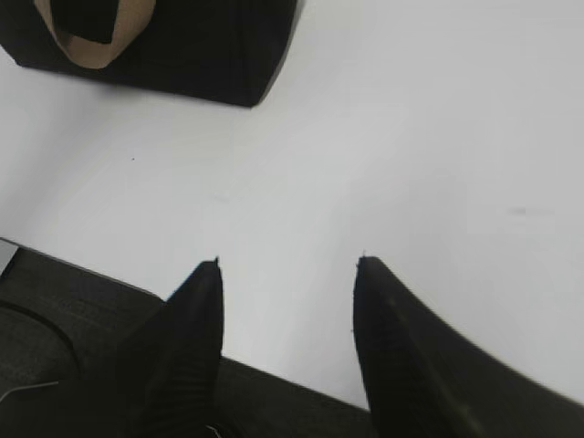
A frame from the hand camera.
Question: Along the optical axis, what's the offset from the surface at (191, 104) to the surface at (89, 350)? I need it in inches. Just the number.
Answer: 26.9

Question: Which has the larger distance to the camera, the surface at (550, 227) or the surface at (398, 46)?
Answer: surface at (398, 46)

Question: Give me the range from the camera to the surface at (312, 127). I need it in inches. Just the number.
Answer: 15.0

